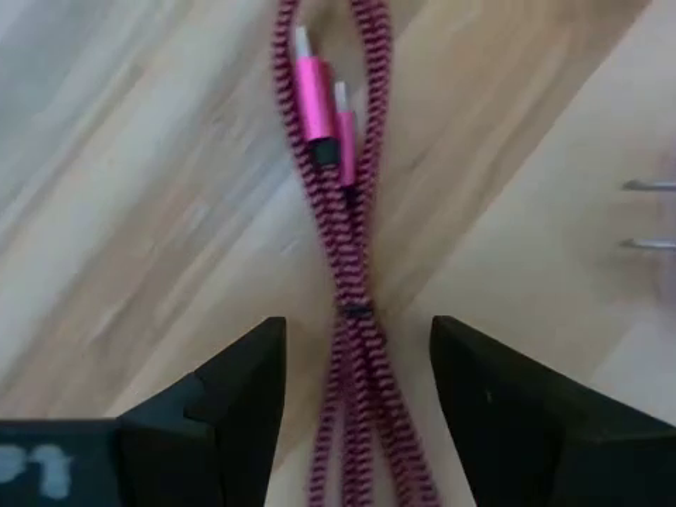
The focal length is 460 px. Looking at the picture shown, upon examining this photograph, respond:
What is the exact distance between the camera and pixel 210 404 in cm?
6.3

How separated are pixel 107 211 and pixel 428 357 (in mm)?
90

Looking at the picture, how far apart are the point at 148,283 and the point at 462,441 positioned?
84mm

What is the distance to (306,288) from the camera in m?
0.114

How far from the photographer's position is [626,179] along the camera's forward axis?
0.109m

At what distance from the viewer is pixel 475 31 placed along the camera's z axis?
111mm

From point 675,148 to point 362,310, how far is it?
0.082 metres

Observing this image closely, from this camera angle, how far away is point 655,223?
109 millimetres

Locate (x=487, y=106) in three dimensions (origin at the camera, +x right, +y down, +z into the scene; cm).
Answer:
(3.6, -3.5, 11.1)

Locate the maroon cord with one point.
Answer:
[347,211]

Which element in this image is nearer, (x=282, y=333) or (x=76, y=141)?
(x=282, y=333)

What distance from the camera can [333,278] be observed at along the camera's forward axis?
11.3 cm

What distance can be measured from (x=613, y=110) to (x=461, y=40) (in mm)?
39

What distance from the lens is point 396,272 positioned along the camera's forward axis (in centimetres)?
11.2

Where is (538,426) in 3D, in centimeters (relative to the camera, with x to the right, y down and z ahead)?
(2.8, 2.4, 6.4)

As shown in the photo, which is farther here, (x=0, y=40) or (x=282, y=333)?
(x=0, y=40)

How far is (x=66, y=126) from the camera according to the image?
11.8 cm

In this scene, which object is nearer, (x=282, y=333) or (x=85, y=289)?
(x=282, y=333)
